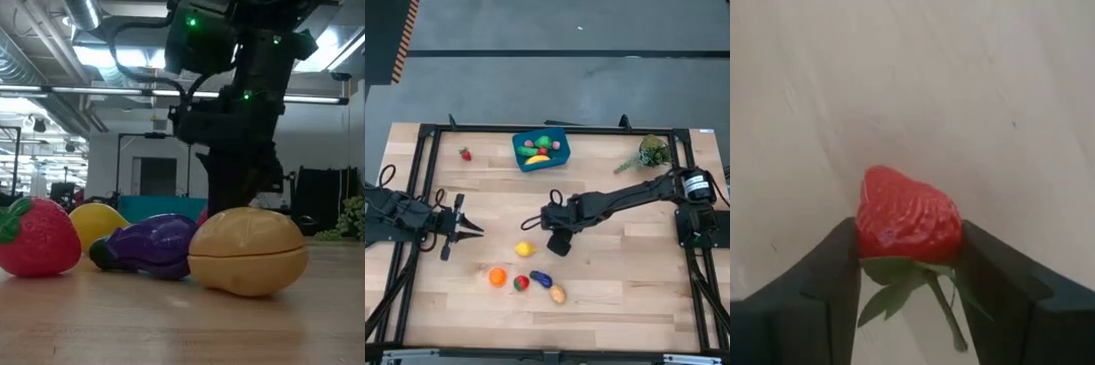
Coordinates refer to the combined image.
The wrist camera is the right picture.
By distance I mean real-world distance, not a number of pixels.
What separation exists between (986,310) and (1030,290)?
0.022 meters

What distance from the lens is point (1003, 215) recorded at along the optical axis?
5.30 inches

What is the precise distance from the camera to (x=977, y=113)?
130mm

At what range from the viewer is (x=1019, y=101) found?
5.17 inches

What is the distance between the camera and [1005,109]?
131 mm

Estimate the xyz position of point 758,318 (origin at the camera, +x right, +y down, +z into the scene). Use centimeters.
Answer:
(-1.6, 1.4, 3.2)

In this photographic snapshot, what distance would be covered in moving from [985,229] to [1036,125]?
0.147 ft

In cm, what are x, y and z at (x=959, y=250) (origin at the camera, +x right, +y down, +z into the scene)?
(1.3, 1.9, 9.5)

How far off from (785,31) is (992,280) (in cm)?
11.1

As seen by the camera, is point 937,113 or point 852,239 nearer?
point 852,239

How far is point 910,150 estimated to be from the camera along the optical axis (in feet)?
0.422

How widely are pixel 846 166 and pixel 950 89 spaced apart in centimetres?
5.0

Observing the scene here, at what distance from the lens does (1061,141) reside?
13.5 centimetres

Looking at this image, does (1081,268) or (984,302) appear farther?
(1081,268)

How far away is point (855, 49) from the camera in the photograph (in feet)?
0.404

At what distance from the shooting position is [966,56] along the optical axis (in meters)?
0.128
